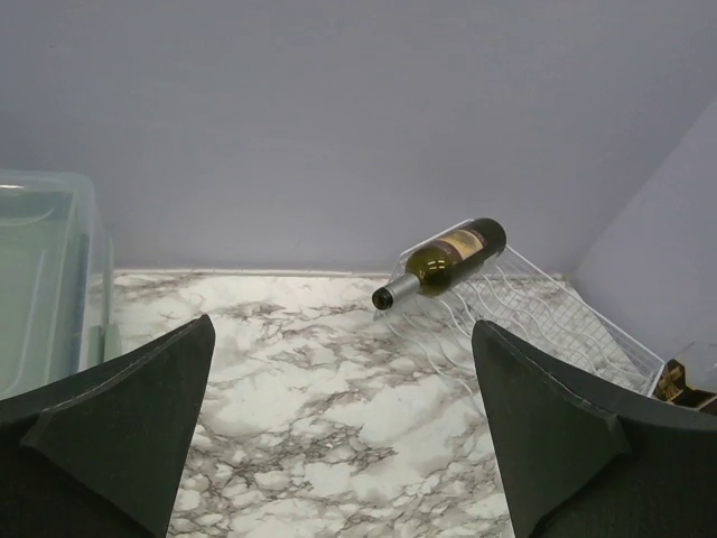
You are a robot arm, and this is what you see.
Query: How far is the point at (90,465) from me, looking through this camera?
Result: 83mm
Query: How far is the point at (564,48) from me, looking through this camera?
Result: 618mm
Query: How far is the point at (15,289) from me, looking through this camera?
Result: 356mm
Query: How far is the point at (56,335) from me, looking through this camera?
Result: 347mm
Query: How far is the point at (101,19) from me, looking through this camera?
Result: 449mm
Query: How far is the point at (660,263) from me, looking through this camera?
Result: 850mm
